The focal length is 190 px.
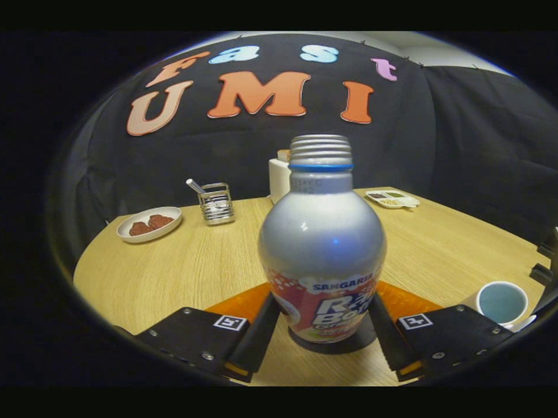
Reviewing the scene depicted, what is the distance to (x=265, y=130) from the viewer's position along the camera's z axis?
518 mm

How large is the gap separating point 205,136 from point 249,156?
15.7cm

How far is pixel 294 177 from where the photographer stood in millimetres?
86

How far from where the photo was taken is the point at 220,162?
21.20 inches

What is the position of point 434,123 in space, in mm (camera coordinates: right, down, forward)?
(668, -470, 560)

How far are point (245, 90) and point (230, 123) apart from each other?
12.6cm

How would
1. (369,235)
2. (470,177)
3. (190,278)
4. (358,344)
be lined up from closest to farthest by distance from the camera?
(369,235) < (358,344) < (190,278) < (470,177)

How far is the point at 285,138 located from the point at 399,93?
1.647 feet

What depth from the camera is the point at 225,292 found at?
0.202 meters

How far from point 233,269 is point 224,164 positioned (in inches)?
15.70

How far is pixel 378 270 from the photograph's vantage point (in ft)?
0.262

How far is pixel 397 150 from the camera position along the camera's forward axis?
0.599 metres

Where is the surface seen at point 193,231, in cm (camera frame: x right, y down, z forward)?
(-18.1, 5.1, 37.1)

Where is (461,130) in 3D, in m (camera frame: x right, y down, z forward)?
(0.709, -0.396, 0.433)

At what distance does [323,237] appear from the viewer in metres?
0.073

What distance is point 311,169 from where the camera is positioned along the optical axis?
80 mm

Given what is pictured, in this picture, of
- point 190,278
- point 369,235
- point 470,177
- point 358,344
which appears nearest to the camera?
point 369,235

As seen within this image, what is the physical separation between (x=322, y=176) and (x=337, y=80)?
2.028ft

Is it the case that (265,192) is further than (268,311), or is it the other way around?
(265,192)

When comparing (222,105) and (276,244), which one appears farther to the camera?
(222,105)

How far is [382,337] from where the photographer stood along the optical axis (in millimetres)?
68

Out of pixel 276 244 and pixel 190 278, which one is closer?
pixel 276 244

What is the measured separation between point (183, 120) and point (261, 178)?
13.29 inches
